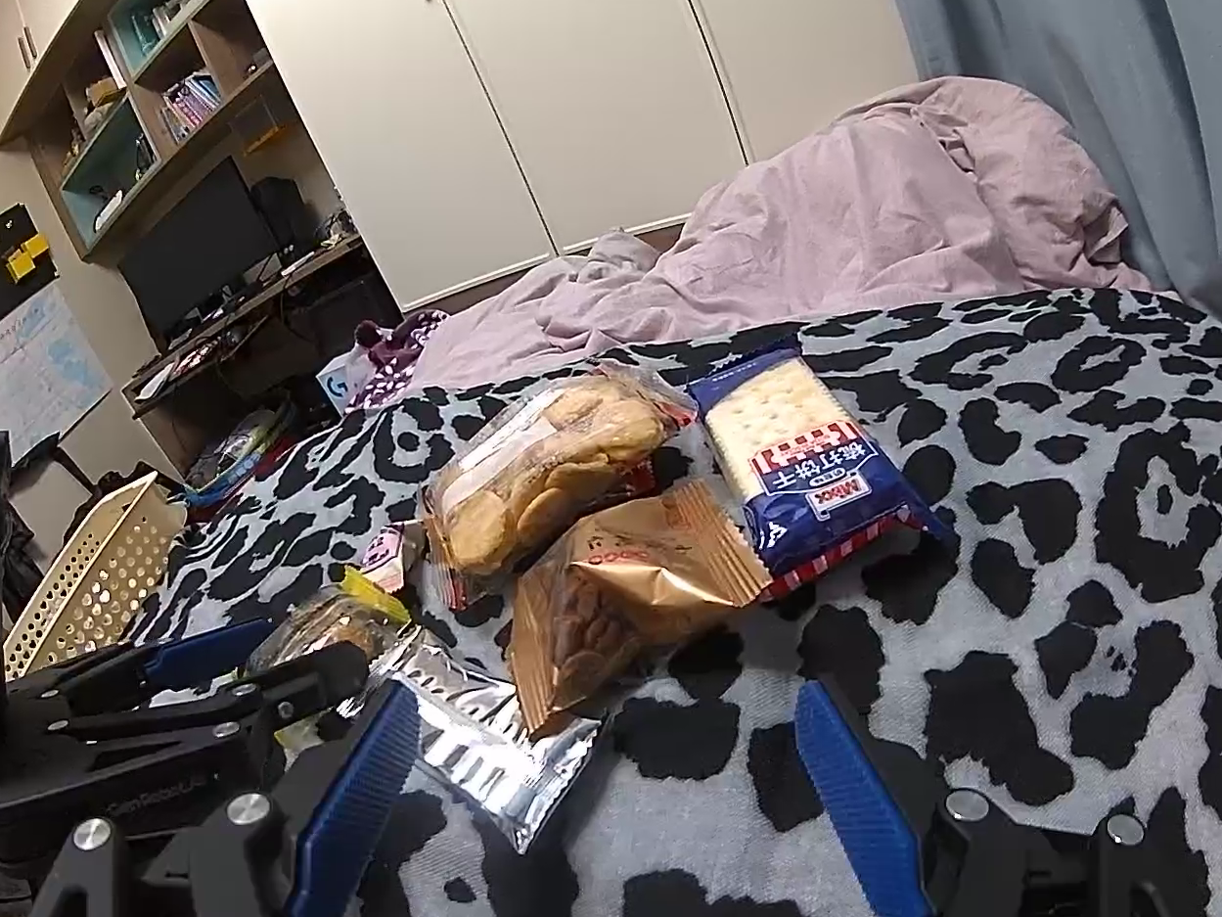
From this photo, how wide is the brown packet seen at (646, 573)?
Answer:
0.039 metres
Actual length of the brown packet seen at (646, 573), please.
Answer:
0.072 metres
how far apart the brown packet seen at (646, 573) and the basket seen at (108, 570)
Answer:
0.381 metres
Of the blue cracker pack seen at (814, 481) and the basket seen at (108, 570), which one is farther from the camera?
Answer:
the basket
